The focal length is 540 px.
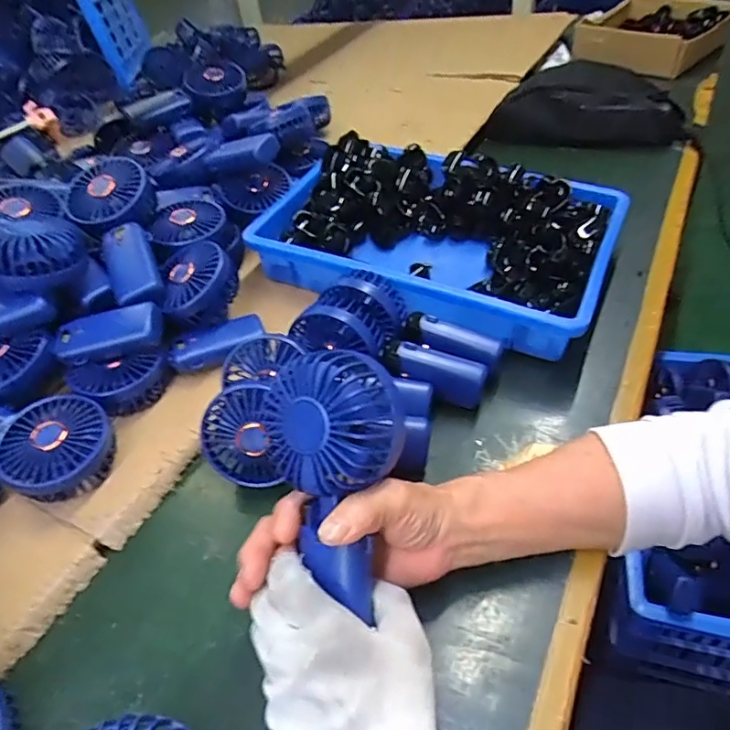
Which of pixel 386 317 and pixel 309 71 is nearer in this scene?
pixel 386 317

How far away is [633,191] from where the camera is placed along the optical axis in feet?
2.288

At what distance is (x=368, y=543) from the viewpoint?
0.317 m

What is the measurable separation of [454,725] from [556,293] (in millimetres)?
376

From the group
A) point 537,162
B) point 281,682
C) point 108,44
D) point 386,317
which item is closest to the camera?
point 281,682

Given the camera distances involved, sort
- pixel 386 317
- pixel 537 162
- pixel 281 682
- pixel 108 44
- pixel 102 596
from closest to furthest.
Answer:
pixel 281 682 → pixel 102 596 → pixel 386 317 → pixel 537 162 → pixel 108 44

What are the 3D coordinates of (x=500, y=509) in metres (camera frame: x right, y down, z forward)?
(0.092, 0.097, 0.365)

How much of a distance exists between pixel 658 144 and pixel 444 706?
0.791 meters

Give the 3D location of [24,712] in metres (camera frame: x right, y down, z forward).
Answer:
(-0.227, 0.231, 0.360)

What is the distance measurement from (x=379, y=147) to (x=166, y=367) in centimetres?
38.5

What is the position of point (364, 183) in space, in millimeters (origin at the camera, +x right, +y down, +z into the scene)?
(-1, -218, 648)

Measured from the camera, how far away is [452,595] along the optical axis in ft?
1.271

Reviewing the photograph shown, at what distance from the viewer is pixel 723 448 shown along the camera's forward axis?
364mm

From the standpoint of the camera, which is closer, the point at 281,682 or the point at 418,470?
the point at 281,682

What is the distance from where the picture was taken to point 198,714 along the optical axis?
1.150ft

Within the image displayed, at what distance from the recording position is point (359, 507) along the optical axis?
0.304 metres

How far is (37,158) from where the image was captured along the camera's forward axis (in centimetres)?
74.0

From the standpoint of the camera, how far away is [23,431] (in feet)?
1.464

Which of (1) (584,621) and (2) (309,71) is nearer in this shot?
(1) (584,621)

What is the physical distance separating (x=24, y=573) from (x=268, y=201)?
1.480 ft

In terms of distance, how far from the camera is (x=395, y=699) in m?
0.282

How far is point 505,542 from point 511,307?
0.216 metres

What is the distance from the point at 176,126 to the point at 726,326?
1665mm
